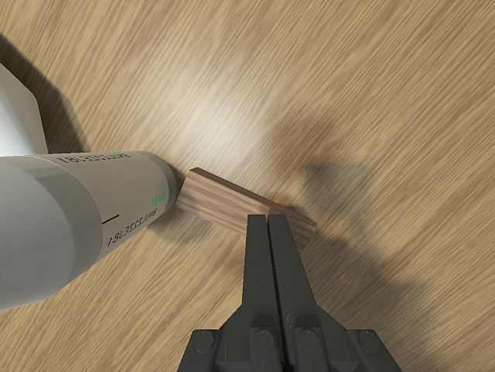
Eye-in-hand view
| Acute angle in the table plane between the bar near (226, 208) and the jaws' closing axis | 24 degrees |
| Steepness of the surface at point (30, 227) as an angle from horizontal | 60 degrees |
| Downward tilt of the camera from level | 78 degrees |
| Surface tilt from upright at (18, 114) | 0 degrees |
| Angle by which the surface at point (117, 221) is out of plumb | 0 degrees |
